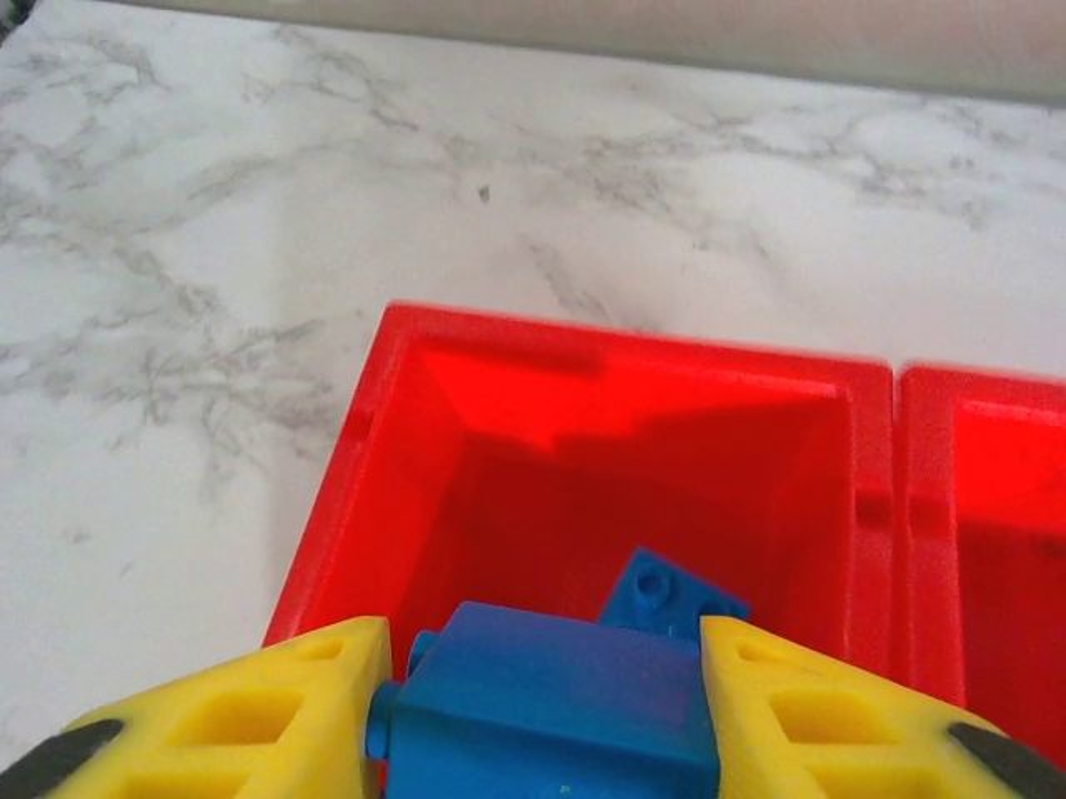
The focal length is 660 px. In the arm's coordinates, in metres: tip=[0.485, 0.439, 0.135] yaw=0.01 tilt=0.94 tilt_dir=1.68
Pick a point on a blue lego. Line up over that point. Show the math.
Blue lego: at (520, 703)
Going straight down, the gripper lands at: (537, 657)
Offset right in the image ≈ 0.000 m
Offset up in the image ≈ -0.007 m
Image right, in the arm's axes = (cos(yaw), sin(yaw)) = (cos(0.01), sin(0.01)) = (1.000, 0.010)
Image up, in the arm's axes = (-sin(yaw), cos(yaw)) = (-0.010, 1.000)
Move = offset right × image right + offset up × image up = 0.000 × (1.000, 0.010) + (-0.007) × (-0.010, 1.000) = (0.000, -0.007) m
Goal = tip + move = (0.485, 0.439) + (0.000, -0.007) = (0.485, 0.432) m
Length of the move = √(0.000² + (-0.007)²) = 0.007 m
Lined up before the move (within 0.02 m)? 0.007 < 0.02, so yes
